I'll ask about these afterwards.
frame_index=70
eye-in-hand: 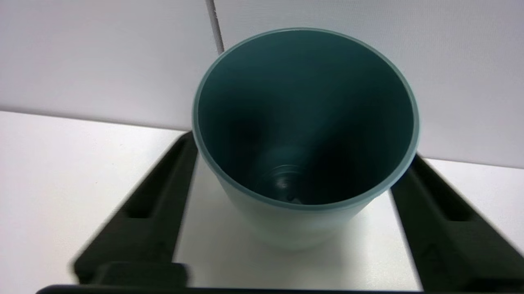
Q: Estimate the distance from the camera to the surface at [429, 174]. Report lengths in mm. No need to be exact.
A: approx. 88 millimeters
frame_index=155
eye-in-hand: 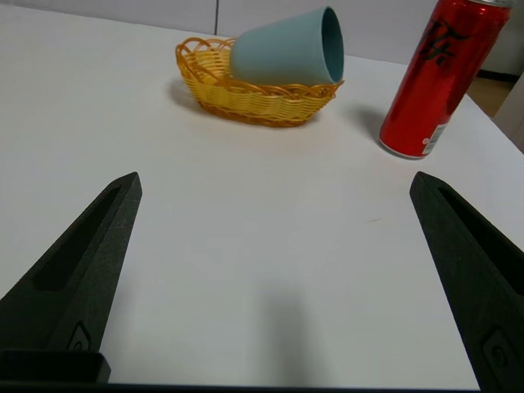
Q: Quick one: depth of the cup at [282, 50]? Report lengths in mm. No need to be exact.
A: approx. 340 millimeters
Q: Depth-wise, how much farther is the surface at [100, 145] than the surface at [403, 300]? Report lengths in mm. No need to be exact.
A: approx. 83 millimeters
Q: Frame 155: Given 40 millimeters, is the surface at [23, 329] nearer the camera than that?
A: nope
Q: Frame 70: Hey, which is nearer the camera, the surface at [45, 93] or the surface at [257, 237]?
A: the surface at [257, 237]
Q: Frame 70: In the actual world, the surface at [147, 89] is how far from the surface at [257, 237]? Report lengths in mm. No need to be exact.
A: approx. 126 millimeters
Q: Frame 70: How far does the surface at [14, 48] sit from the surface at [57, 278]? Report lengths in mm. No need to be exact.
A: approx. 149 millimeters
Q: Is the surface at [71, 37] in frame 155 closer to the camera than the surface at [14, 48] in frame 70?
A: nope
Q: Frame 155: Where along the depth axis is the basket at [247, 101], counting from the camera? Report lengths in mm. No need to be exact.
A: approx. 348 millimeters
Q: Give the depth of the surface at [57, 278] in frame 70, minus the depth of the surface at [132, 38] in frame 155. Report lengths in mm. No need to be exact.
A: -370 millimeters
